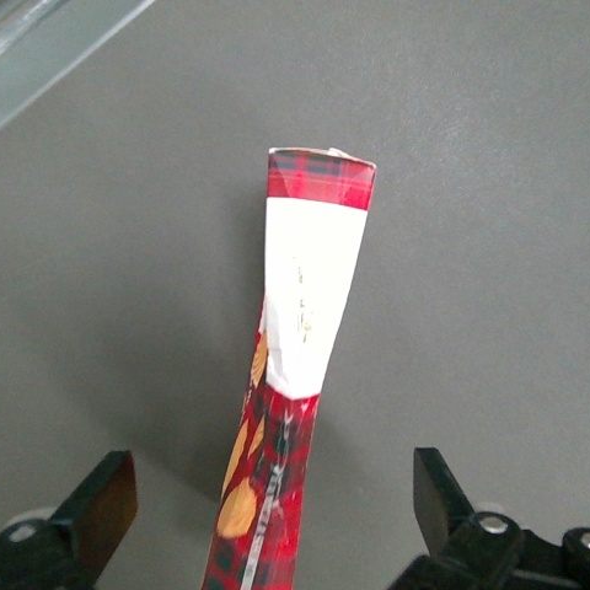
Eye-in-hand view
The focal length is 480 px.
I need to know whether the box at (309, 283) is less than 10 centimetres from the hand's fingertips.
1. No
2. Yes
2
